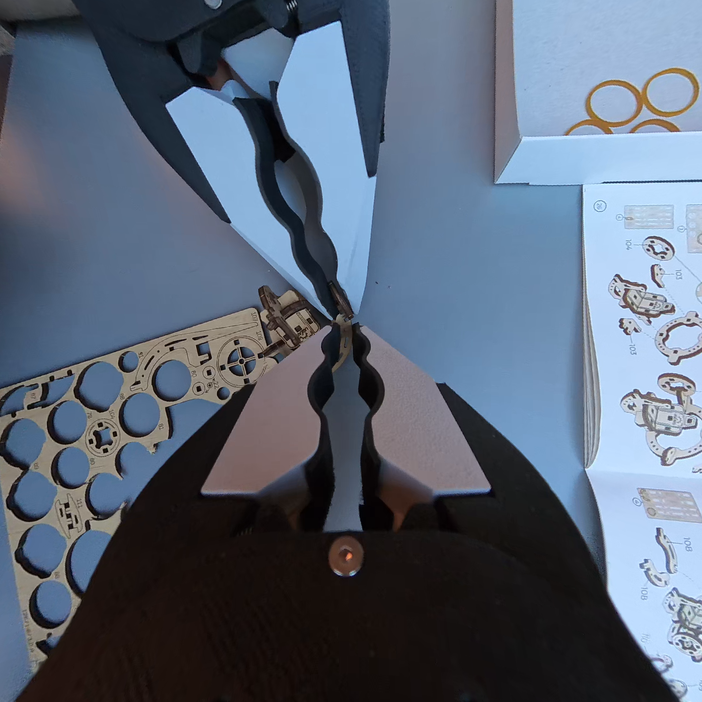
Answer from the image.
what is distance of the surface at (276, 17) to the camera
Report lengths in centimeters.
8.5 cm
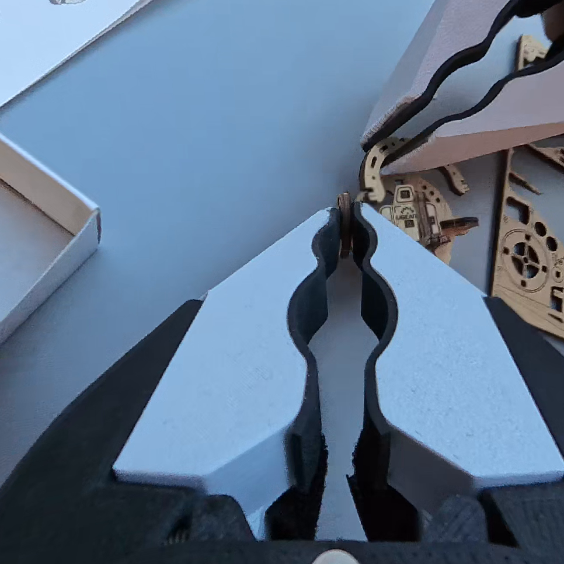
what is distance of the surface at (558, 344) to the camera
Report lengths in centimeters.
20.2 cm
